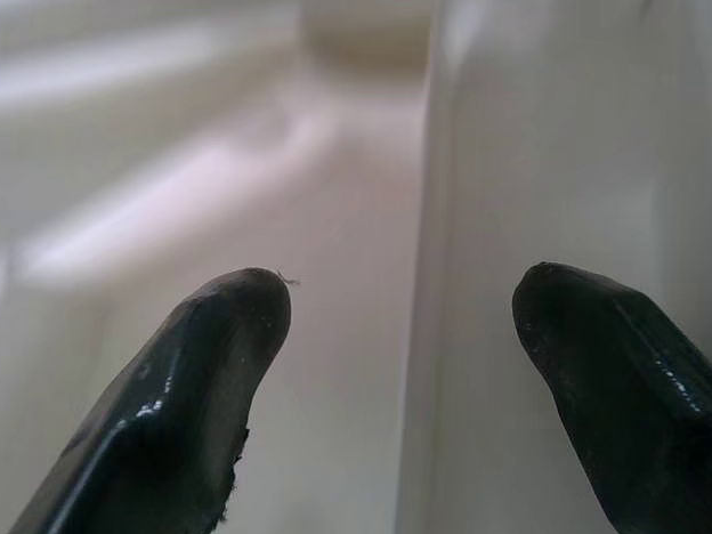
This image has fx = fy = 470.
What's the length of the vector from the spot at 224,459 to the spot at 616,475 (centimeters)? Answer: about 5.8 cm
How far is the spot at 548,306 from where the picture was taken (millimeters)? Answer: about 87 mm
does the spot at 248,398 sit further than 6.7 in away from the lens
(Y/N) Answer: N
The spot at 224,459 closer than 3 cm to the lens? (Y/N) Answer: N
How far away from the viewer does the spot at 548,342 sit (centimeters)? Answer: about 8.7 cm
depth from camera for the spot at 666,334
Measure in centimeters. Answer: about 6.4 cm
